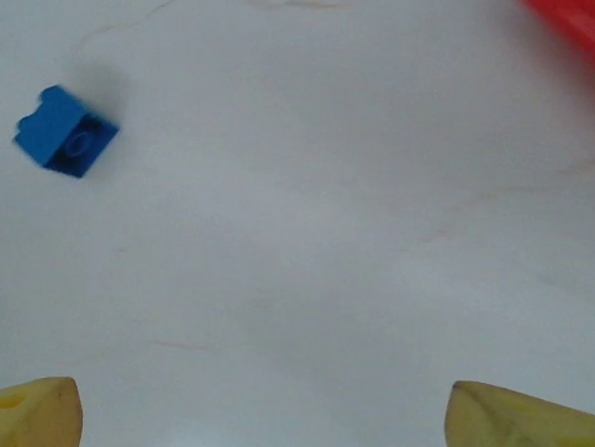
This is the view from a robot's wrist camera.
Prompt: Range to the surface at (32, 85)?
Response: Approximately 23.0 centimeters

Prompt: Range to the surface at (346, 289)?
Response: Approximately 20.9 centimeters

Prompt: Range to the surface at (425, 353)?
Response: Approximately 20.4 centimeters

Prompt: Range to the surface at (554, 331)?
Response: Approximately 20.0 centimeters

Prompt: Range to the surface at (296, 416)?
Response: Approximately 20.7 centimeters

